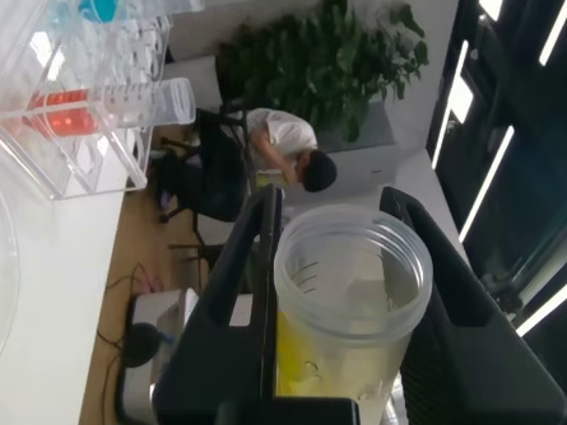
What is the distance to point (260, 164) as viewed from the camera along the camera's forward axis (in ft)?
7.468

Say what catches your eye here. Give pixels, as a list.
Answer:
- tube (348,320)

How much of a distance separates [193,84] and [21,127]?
284.3 cm

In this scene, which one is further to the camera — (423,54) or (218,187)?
(423,54)

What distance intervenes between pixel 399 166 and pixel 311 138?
199.4cm

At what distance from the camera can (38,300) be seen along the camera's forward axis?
0.962 feet

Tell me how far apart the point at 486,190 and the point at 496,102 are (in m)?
1.067

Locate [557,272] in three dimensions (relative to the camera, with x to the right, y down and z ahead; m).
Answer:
(2.814, 0.621, 4.100)

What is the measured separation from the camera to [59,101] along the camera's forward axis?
28.4 centimetres

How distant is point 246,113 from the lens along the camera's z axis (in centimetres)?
228.1

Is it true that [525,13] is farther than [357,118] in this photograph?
Yes

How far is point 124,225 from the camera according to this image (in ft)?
6.786

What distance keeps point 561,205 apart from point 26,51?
453.7 centimetres

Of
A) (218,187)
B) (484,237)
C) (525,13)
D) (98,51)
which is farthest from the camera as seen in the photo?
(484,237)

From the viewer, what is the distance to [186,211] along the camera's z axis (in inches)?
126.18

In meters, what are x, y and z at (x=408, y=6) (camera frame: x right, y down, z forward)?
(0.870, -1.428, 2.847)

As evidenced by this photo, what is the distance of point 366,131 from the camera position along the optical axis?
3.354m

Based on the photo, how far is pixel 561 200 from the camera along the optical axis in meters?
3.829
